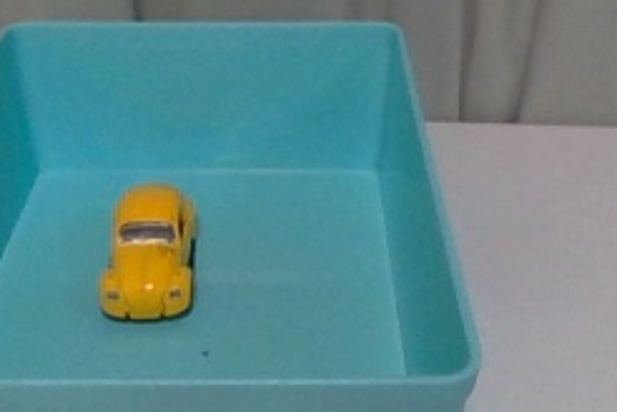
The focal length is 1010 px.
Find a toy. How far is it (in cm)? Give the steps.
Pixel: (146, 282)
Endpoints: (110, 250), (193, 254)
Apparent span = √((193 - 110)² + (254 - 250)²) = 83 px
Real span ≈ 4.3 cm
Depth = focal length × real span / apparent span = 1010 × 4.3 / 83 = 52.3 cm
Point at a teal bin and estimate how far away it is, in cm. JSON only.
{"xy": [334, 204], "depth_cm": 61.1}
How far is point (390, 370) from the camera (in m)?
0.481
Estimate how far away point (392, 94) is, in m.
0.572
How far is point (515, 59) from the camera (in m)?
0.660
